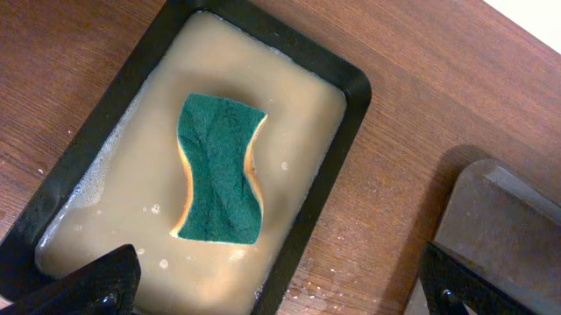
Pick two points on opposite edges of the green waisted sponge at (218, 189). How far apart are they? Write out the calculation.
Physical size ≈ 11.3 cm
Endpoints: (216, 241), (222, 98)
Size in pixels = √((222 − 216)² + (241 − 98)²) = 143 px
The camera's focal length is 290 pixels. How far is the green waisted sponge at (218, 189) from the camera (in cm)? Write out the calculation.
Depth = focal length × physical size / size in pixels = 290 × 11.3 / 143 = 22.9 cm
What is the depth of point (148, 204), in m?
0.238
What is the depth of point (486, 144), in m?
0.332
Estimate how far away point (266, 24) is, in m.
0.259
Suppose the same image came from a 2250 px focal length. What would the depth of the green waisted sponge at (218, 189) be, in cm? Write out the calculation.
Depth = focal length × physical size / size in pixels = 2250 × 11.3 / 143 = 177.8 cm
